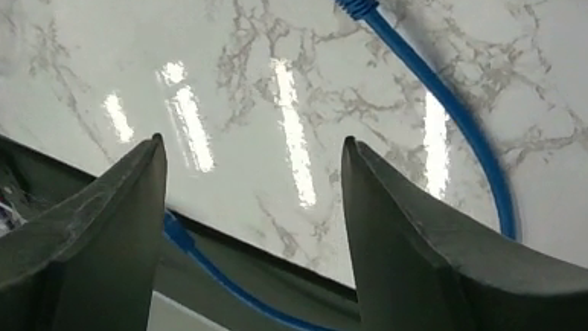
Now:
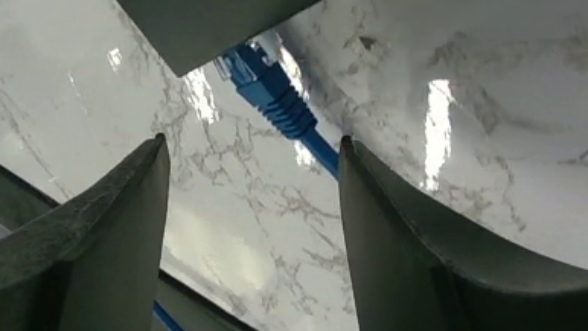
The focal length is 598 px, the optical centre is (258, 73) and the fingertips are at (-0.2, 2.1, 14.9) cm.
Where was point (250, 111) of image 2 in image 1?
[322, 7]
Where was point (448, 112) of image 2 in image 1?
out of view
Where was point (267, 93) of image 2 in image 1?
out of view
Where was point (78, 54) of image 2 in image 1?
[152, 6]
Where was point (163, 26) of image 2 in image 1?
out of view
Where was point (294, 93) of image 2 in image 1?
out of view
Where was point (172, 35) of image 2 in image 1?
out of view
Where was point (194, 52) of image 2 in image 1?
out of view
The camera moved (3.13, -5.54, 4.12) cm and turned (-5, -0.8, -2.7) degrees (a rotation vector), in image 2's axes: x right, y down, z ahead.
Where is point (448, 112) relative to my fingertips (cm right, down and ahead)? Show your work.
Match in image 1: out of view, so can't triangulate
Depth by eye ~ 14.9 cm
Right of the camera = (x - centre x) * depth / focal length = (448 - 258) * 14.9 / 598 = 4.7 cm
Down from the camera = (y - centre y) * depth / focal length = (112 - 73) * 14.9 / 598 = 1.0 cm
Offset = (right, down, depth) - fingertips = (4.7, 1.0, 14.9) - (-0.2, 2.1, 14.9) = (4.9, -1.1, 0.0) cm
Between the fingers? maybe
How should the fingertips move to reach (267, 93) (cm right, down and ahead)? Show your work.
Match in image 1: out of view, so can't triangulate
Depth by eye ~ 16.4 cm
Right of the camera = (x - centre x) * depth / focal length = (267 - 258) * 16.4 / 598 = 0.2 cm
Down from the camera = (y - centre y) * depth / focal length = (93 - 73) * 16.4 / 598 = 0.5 cm
Offset = (right, down, depth) - fingertips = (0.2, 0.5, 16.4) - (-0.2, 2.1, 14.9) = (0.4, -1.6, 1.5) cm
Between the fingers? no
